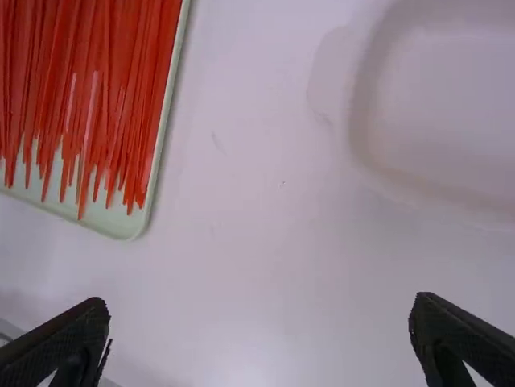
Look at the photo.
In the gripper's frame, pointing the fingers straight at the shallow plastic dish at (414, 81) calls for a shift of 4.4 inches to the right and 1.9 inches up.
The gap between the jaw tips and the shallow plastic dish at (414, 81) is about 8.3 inches.
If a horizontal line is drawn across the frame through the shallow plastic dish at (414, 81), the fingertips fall below it.
